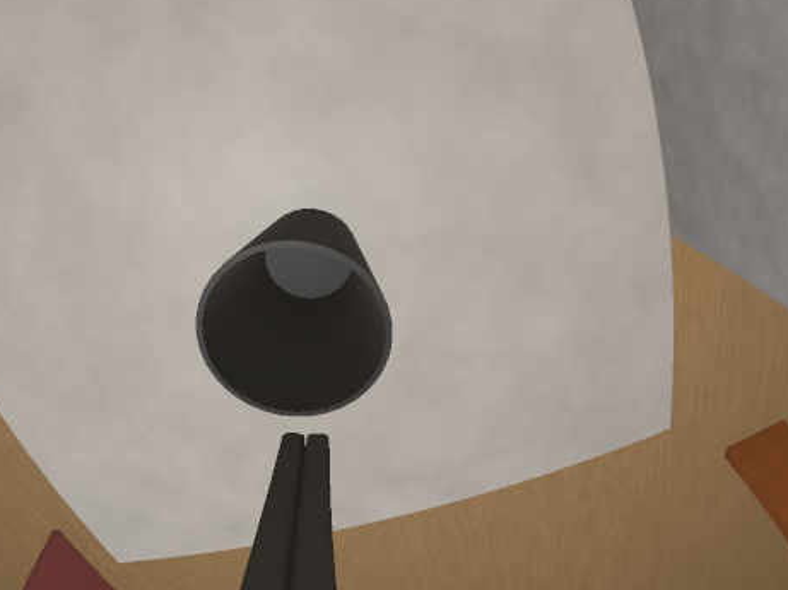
Question: Compute the distance from the fingertips to the cup.
1. 34.4 cm
2. 19.4 cm
Answer: 2. 19.4 cm

Question: Operator check: the point at column 117, row 93 left or right of TCP?
1. left
2. right
Answer: 1. left

Question: How far do the fingertips need to slide left or right to match up with the point at column 5, row 9?
1. left by 22.2 cm
2. right by 22.2 cm
Answer: 1. left by 22.2 cm

Question: if the hand moves 40 cm straight ahead, does it still fall short of the point at column 117, row 93
1. Yes
2. No
Answer: 2. No

